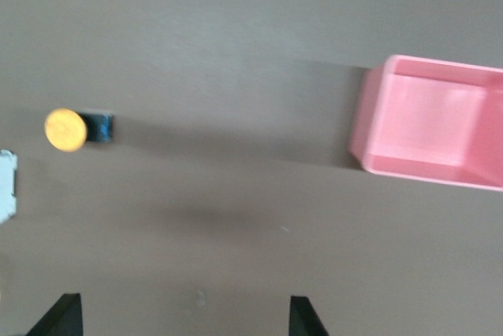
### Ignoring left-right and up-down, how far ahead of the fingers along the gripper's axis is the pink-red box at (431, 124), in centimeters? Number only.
24.0

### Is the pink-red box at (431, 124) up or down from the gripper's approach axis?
up

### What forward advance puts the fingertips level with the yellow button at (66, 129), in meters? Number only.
0.177

